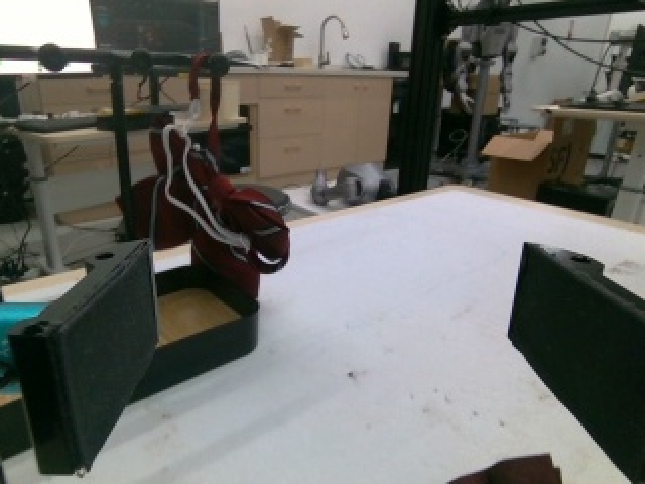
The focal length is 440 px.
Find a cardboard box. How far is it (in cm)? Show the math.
Position in the image: (535, 156)
Edges: (491, 174), (586, 147)
Apparent size = sqrt((586 - 491)**2 + (174 - 147)**2) = 99 px
Actual size ~ 49.6 cm
Distance = focal length * actual size / apparent size = 440 * 49.6 / 99 = 220.4 cm
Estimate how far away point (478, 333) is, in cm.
32.6
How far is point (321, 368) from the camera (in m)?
0.286
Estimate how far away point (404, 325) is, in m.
0.337
